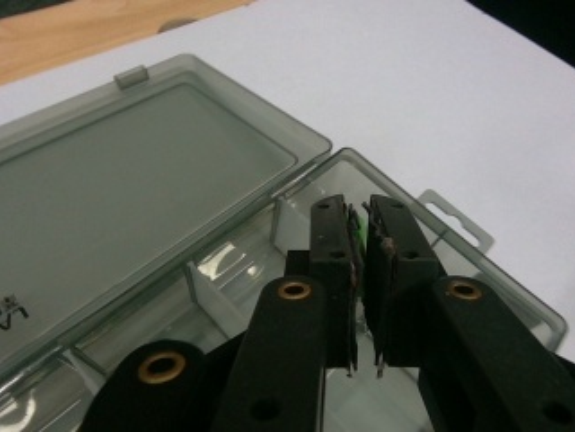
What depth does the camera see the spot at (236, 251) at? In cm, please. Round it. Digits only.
20
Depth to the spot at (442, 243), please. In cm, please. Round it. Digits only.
18
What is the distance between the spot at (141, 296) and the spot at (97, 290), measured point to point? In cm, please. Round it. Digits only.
3
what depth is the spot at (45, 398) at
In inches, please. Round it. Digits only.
6
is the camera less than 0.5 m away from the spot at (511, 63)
Yes
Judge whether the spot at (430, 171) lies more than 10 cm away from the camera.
Yes
